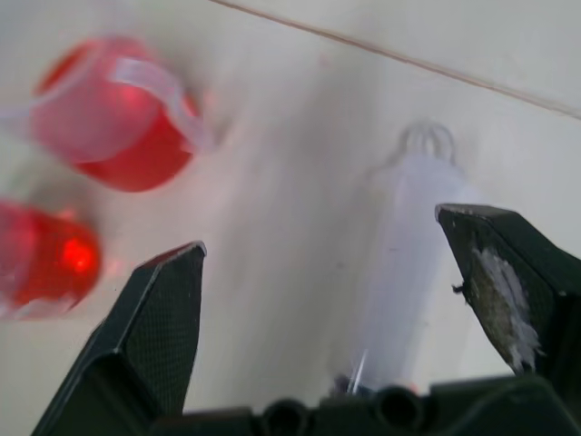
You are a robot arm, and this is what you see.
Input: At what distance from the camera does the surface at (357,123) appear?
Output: ~226 mm
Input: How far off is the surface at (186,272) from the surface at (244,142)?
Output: ~151 mm
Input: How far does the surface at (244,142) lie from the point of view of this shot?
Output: ~229 mm
